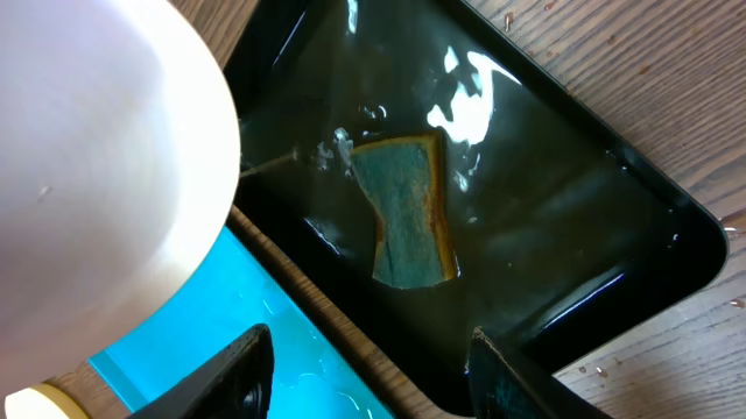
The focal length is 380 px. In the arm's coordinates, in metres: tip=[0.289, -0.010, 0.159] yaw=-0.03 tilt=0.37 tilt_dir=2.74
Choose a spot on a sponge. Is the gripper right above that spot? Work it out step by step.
Sponge: pixel (407, 210)
Spot straight below the gripper: (457, 193)
Error right in the picture ≈ -0.028 m
Error up in the picture ≈ -0.009 m
Picture right, in the arm's axes = (cos(yaw), sin(yaw)) = (cos(-0.03), sin(-0.03)) = (1.000, -0.030)
Picture up, in the arm's axes = (-sin(yaw), cos(yaw)) = (0.030, 1.000)
Move = error right × picture right + error up × picture up = -0.028 × (1.000, -0.030) + (-0.009) × (0.030, 1.000) = (-0.028, -0.008) m
New position = tip + move = (0.289, -0.010) + (-0.028, -0.008) = (0.261, -0.018) m
Length of the move = √((-0.028)² + (-0.008)²) = 0.029 m
Lined up (within 0.02 m)? 0.029 ≥ 0.02, so no
